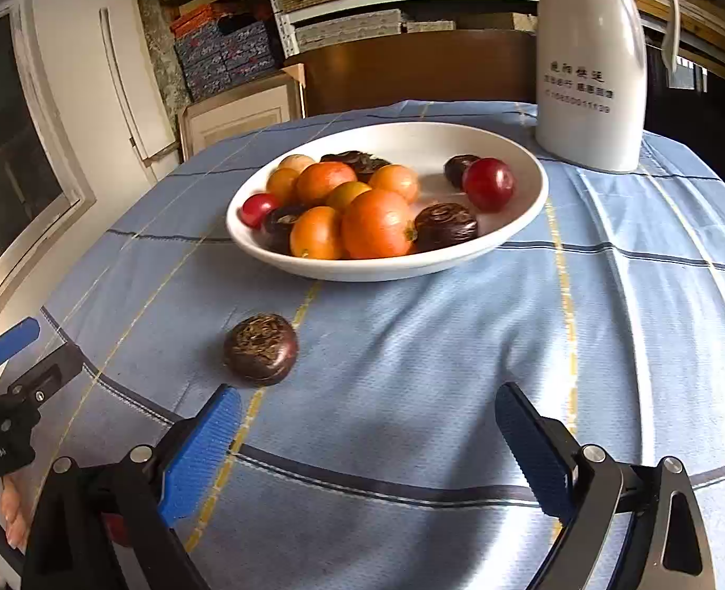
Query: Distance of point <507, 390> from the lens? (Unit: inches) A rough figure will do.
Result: 4 inches
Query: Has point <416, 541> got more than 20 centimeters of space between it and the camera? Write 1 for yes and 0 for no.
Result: 0
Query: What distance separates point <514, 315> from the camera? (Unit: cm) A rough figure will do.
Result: 16 centimeters
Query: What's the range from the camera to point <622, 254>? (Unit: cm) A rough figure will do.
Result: 18 centimeters
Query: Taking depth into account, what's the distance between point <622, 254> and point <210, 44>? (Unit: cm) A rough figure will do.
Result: 164 centimeters
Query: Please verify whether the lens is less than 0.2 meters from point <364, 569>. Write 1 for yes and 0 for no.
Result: 1
